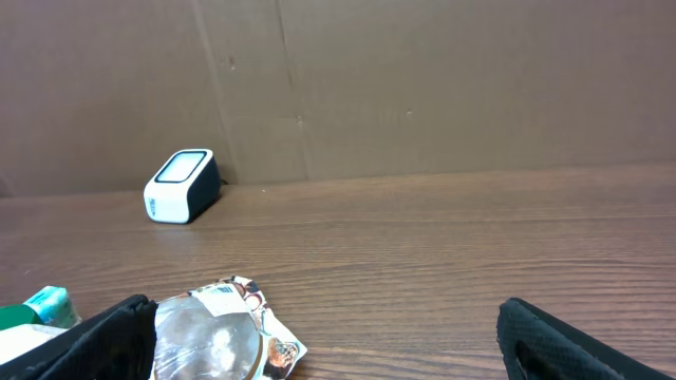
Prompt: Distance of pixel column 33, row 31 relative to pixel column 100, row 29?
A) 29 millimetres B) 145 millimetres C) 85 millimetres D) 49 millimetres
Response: B)

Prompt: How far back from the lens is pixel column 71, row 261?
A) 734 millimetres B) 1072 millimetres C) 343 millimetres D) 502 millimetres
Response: D)

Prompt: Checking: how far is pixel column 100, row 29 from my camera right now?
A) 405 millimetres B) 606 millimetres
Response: B)

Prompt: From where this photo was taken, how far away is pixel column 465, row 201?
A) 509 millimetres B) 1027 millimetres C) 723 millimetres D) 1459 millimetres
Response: A)

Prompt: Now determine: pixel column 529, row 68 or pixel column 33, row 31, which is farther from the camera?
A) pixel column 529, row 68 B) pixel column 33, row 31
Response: B)

